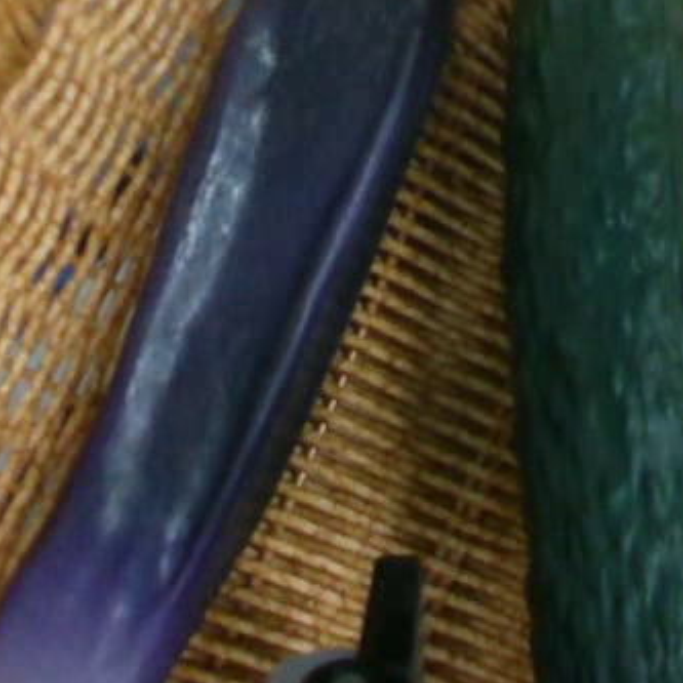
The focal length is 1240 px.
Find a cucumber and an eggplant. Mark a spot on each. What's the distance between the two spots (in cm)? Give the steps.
Cucumber: at (618, 372), depth ≈ 19.6 cm
Eggplant: at (249, 353), depth ≈ 21.4 cm
Gap in the image plane ≈ 6.2 cm
Depth gap = 21.4 - 19.6 = 1.8 cm
Straight-line distance = √(gap in the image plane² + depth gap²) = √(6.2² + 1.8²) = 6.5 cm
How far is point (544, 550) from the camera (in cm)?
19.8
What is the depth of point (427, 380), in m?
0.246
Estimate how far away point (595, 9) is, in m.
0.211
